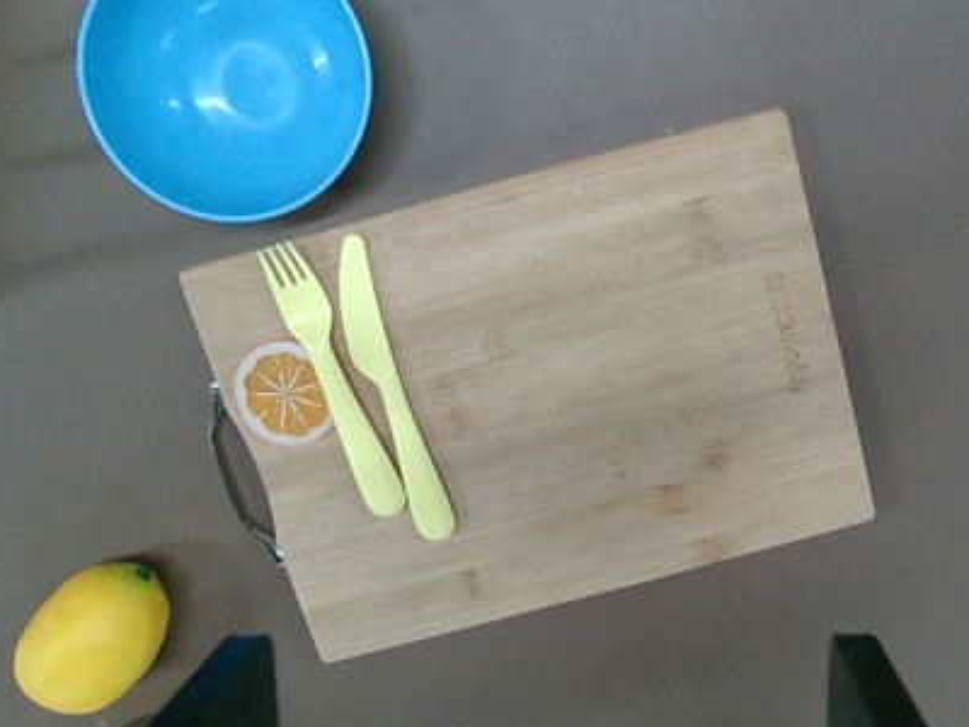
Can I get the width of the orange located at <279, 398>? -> approx. 4.4 centimetres
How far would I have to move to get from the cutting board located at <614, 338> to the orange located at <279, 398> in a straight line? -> approx. 18.1 centimetres
